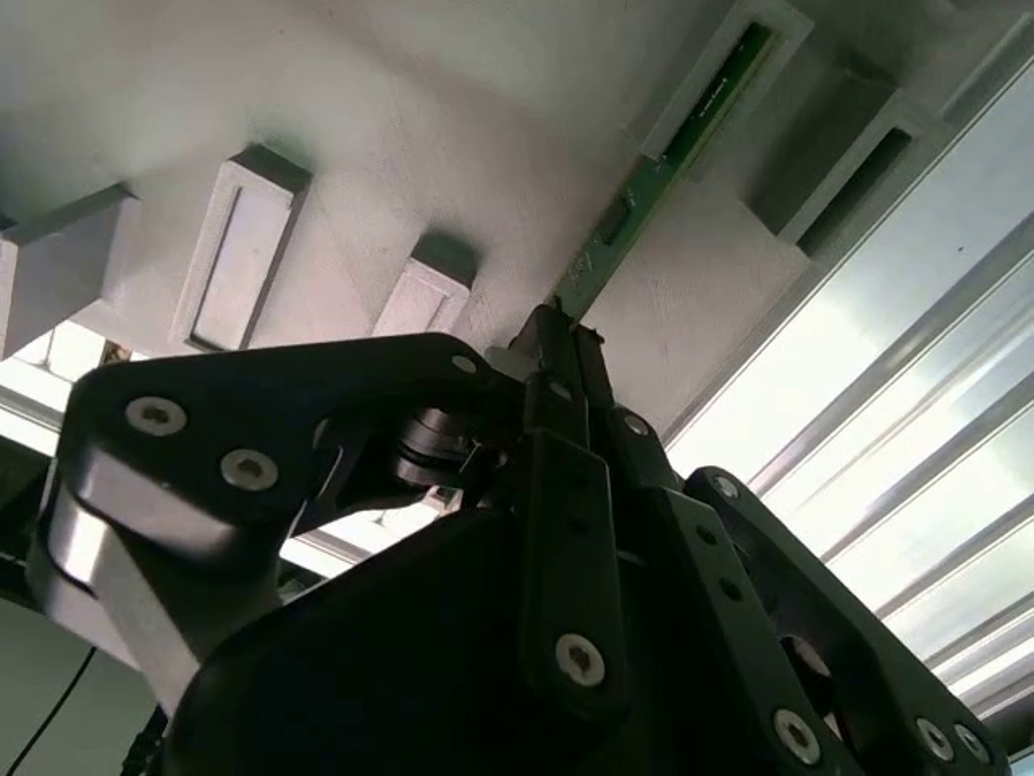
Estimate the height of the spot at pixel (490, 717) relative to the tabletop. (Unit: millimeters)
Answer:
124
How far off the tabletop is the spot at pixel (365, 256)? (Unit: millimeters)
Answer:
0
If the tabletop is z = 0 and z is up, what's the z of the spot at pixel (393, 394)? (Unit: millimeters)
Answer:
75
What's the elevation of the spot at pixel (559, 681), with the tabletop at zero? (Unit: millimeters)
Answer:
123
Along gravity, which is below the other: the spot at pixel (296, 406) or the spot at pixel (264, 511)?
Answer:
spot at pixel (296, 406)
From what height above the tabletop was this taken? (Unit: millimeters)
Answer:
158
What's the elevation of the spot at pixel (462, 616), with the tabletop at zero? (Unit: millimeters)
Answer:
112
